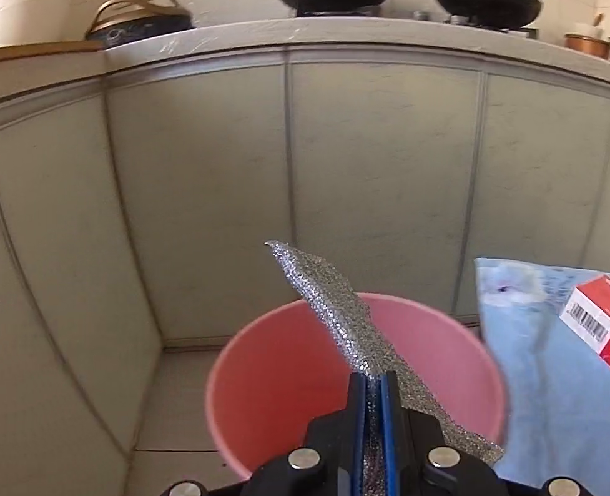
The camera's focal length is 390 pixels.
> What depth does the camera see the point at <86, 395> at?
55.6 centimeters
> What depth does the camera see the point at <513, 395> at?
24.0 centimeters
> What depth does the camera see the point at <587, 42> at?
94.4 centimeters
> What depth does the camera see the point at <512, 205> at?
81.1 centimeters
